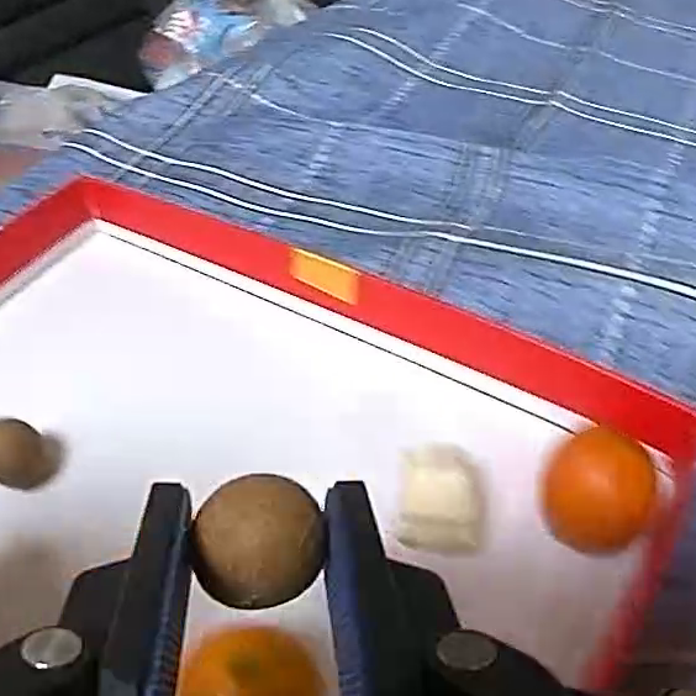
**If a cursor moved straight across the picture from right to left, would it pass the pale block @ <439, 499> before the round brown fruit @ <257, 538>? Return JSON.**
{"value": "yes"}

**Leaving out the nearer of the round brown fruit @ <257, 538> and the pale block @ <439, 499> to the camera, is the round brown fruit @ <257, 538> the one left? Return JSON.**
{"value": "no"}

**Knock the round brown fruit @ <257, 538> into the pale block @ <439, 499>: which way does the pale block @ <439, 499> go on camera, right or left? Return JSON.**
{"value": "right"}

